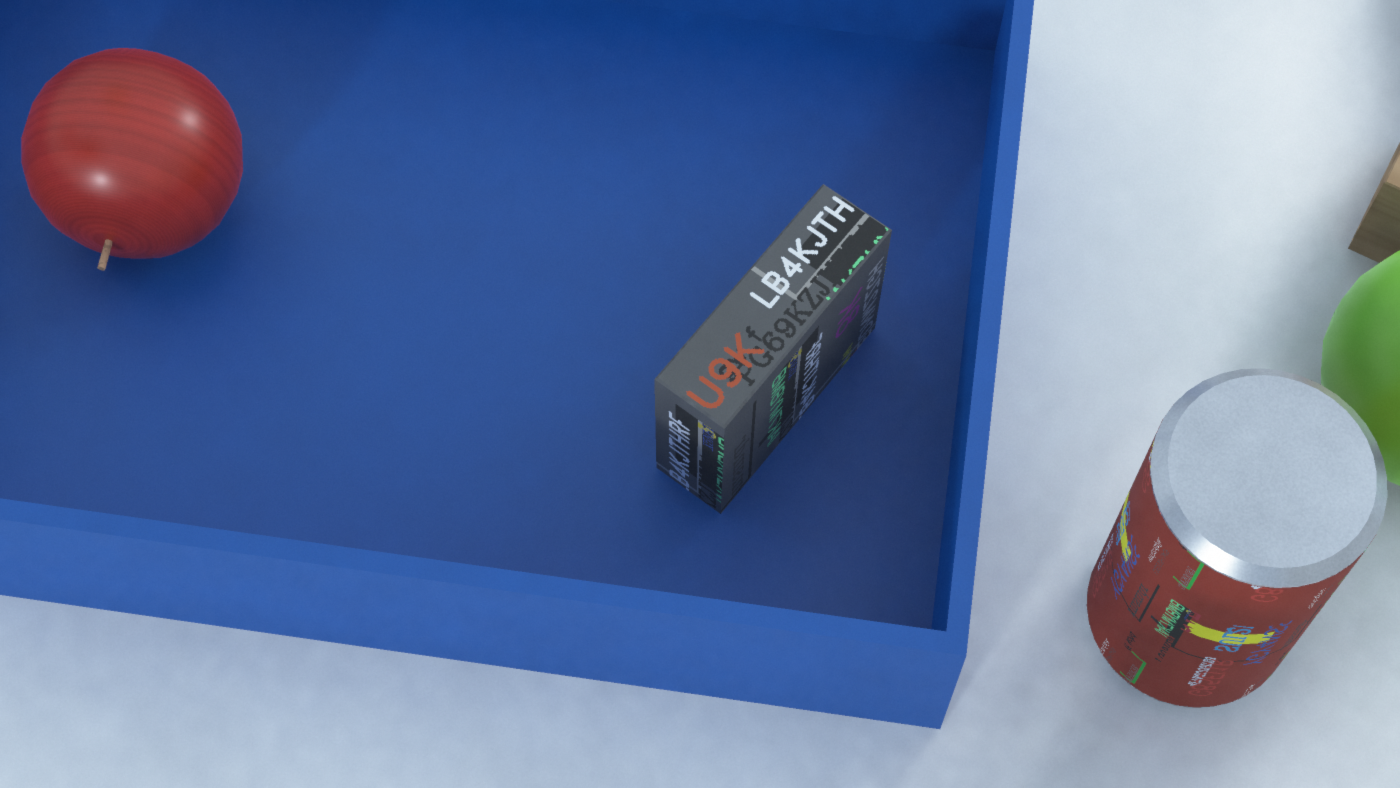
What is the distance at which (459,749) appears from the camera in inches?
29.34

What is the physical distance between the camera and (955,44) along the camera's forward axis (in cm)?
85.1

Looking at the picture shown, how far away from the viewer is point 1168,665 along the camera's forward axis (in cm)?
72.0

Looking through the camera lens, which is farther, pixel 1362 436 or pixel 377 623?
pixel 377 623

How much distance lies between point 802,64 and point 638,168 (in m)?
0.073

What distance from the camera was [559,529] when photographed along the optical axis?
773 mm

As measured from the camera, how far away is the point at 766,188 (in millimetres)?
826

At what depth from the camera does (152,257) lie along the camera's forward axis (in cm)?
79.2

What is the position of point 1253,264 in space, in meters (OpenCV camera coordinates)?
(0.192, -0.045, 0.819)

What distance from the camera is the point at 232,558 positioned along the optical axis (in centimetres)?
69.7

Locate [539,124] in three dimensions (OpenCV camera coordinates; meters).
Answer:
(-0.057, -0.096, 0.836)

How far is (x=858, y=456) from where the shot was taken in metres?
0.785

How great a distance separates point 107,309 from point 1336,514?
1.355ft

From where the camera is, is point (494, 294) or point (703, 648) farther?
point (494, 294)

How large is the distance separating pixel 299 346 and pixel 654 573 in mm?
146

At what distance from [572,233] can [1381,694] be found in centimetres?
31.0

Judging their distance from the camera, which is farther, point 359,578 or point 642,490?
point 642,490
